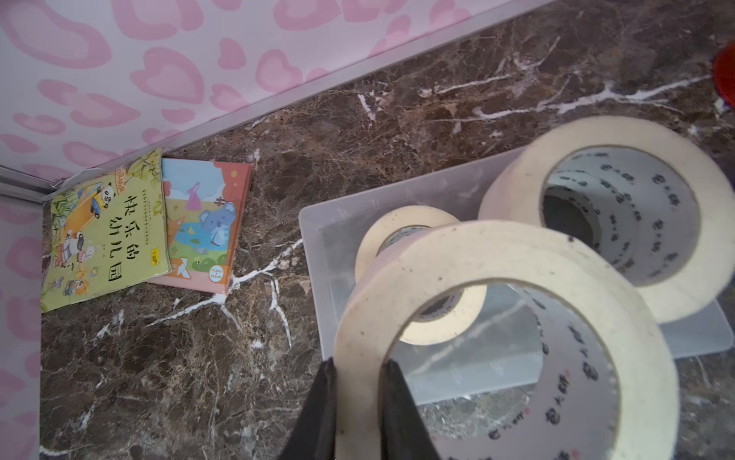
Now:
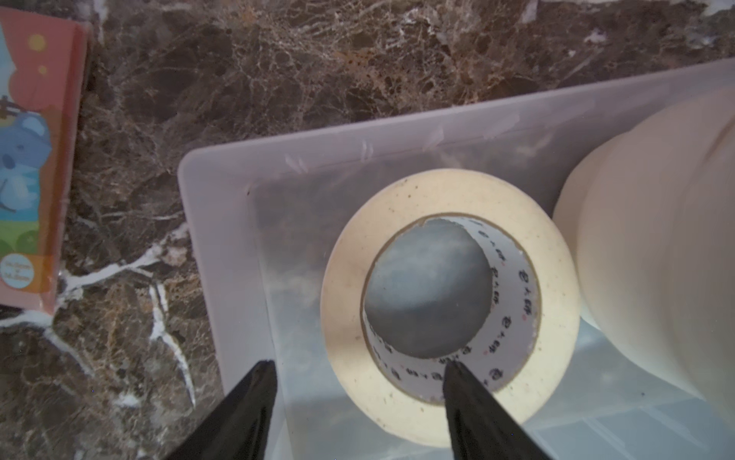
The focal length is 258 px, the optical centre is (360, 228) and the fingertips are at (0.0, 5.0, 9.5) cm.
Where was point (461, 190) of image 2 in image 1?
[417, 214]
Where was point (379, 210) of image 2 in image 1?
[379, 227]
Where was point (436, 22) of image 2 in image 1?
[409, 139]
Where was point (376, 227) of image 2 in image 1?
[378, 236]
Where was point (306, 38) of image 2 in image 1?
[346, 155]
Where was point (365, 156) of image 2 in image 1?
[375, 205]
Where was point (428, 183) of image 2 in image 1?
[401, 212]
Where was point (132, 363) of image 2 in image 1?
[260, 323]
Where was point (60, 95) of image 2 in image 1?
[240, 193]
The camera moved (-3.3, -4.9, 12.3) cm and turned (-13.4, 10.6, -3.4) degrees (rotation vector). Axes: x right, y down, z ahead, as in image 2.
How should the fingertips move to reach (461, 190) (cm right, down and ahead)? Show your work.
In image 1: (417, 214)
Lens distortion: small
Without the rotation = (417, 214) rotated by (13.4, -10.6, 3.4) degrees = (372, 155)
Parallax in x = 372 - 461 = -89 px
Pixels from centre = 372 - 360 = 12 px
Depth = (focal length * move right - pixels from centre * move ahead) / parallax = (258 * (-3.3) - 12 * 12.3) / (-89) = (-851.4 - 147.6) / (-89) = -999 / (-89) = 11.2 cm
Right of the camera = (x - centre x) * depth / focal length = (461 - 360) * 11.2 / 258 = 4.4 cm
Down from the camera = (y - centre y) * depth / focal length = (190 - 228) * 11.2 / 258 = -1.6 cm
Offset = (right, down, depth) - fingertips = (4.4, -1.6, 11.2) - (0.0, 5.0, 9.5) = (4.4, -6.6, 1.7) cm
Between the fingers? no
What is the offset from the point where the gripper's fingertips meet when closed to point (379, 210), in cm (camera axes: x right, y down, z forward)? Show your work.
In image 1: (379, 227)
Lens distortion: small
Without the rotation = (379, 227) rotated by (13.4, -10.6, 3.4) degrees = (333, 165)
Parallax in x = 333 - 379 = -46 px
Pixels from centre = 333 - 360 = -27 px
Depth = (focal length * move right - pixels from centre * move ahead) / parallax = (258 * (-3.3) - (-27) * 12.3) / (-46) = (-851.4 - (-332.1)) / (-46) = -519.3 / (-46) = 11.3 cm
Right of the camera = (x - centre x) * depth / focal length = (379 - 360) * 11.3 / 258 = 0.8 cm
Down from the camera = (y - centre y) * depth / focal length = (210 - 228) * 11.3 / 258 = -0.8 cm
Offset = (right, down, depth) - fingertips = (0.8, -0.8, 11.3) - (0.0, 5.0, 9.5) = (0.8, -5.8, 1.8) cm
Between the fingers? no
